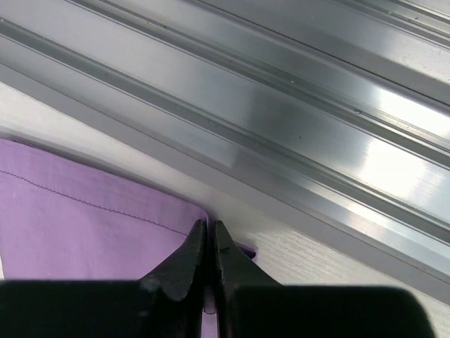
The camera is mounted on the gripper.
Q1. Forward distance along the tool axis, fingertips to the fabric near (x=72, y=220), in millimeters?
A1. 23 mm

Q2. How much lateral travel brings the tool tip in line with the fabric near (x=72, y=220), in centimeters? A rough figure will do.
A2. left 8 cm

